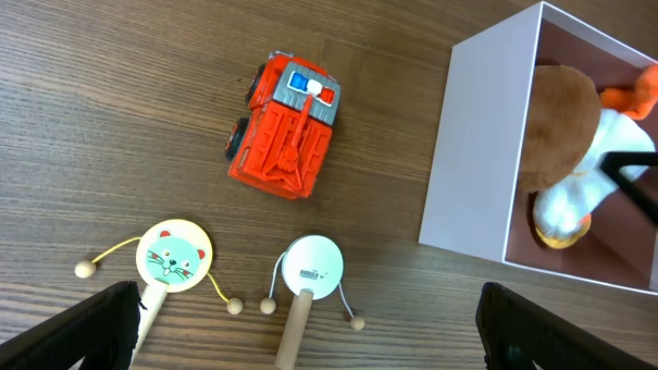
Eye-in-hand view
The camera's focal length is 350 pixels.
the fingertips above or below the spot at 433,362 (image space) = above
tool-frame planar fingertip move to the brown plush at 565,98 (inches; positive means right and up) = 7.8, 0.2
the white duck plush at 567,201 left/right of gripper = right
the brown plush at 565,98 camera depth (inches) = 10.7
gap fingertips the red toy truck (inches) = 5.0
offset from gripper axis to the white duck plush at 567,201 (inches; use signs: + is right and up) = 9.4, -3.7
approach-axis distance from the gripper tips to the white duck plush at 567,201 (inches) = 8.3
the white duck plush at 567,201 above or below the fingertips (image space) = above
